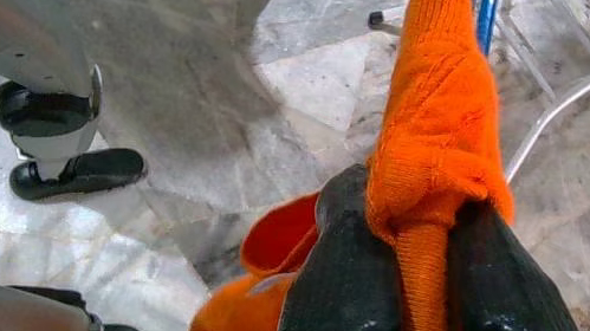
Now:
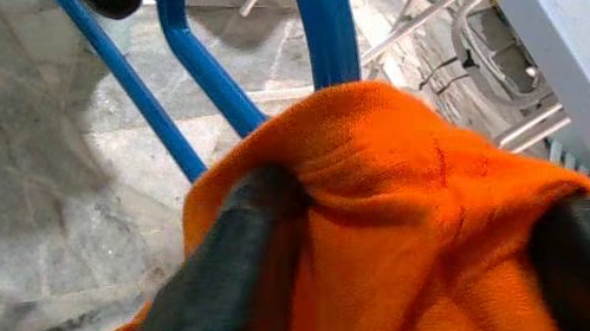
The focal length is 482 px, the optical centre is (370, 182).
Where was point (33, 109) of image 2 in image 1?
[211, 48]
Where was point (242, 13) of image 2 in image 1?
out of view
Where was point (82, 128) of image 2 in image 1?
[251, 60]
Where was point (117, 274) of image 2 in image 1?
[296, 189]
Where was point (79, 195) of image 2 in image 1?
[258, 121]
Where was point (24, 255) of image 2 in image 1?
[224, 175]
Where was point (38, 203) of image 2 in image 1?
[227, 131]
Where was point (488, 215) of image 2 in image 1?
moved
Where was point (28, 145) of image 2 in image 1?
[212, 81]
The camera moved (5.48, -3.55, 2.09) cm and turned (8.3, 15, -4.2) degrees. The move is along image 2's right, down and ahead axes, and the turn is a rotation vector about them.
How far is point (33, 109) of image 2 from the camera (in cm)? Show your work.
In image 1: (211, 48)
Lens distortion: small
With the camera's turn undone = (211, 48) rotated by (-8.3, -15, 4.2) degrees = (72, 92)
Parallax in x = 72 - 33 = 39 px
Pixels from centre = 72 - 370 = -298 px
Depth = (focal length × move right - pixels from centre × move ahead) / parallax = (482 × 5.48 - (-298) × 2.09) / 39 = (2641.36 - (-622.82)) / 39 = 3264.18 / 39 = 83.7 cm
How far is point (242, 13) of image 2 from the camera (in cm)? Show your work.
In image 1: out of view, so can't triangulate
Estimated depth ≈ 120.7 cm
